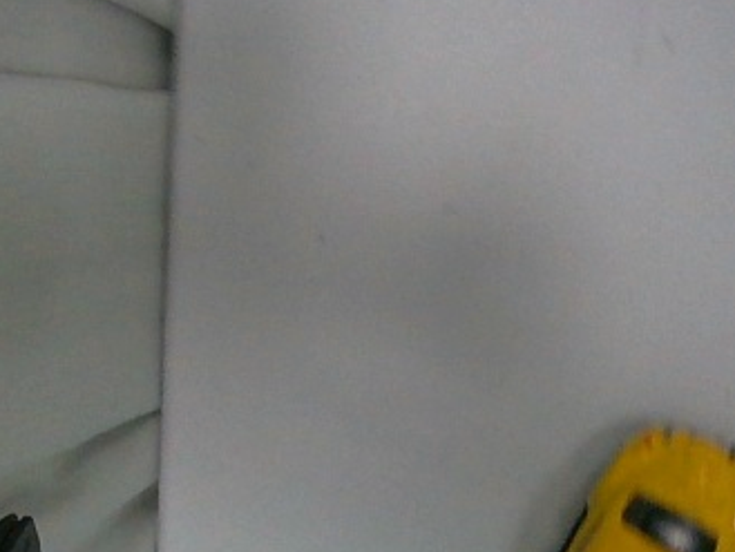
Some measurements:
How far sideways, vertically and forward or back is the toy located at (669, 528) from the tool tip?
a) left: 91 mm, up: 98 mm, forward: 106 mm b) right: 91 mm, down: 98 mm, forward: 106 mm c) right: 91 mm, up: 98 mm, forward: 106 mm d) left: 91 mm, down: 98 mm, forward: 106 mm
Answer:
b) right: 91 mm, down: 98 mm, forward: 106 mm
